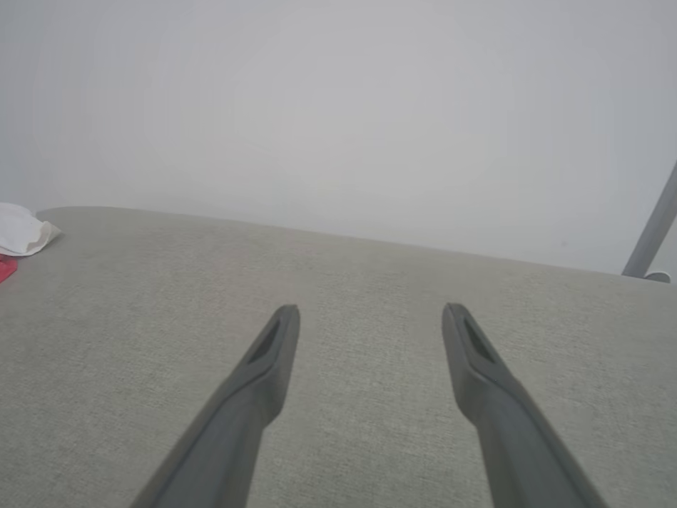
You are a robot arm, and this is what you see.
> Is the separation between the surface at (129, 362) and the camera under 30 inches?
yes
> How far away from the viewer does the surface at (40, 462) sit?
227 millimetres
